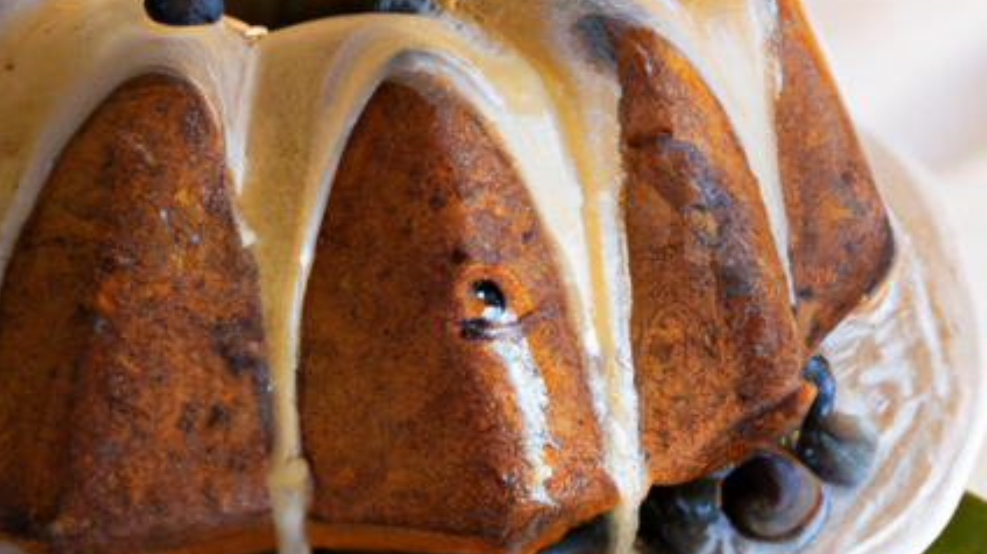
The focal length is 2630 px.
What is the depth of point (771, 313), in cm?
41.2
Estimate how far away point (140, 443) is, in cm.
39.1
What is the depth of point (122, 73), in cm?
39.7
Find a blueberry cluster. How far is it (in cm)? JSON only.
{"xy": [767, 483], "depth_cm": 41.0}
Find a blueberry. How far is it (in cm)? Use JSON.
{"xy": [771, 496], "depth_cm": 40.9}
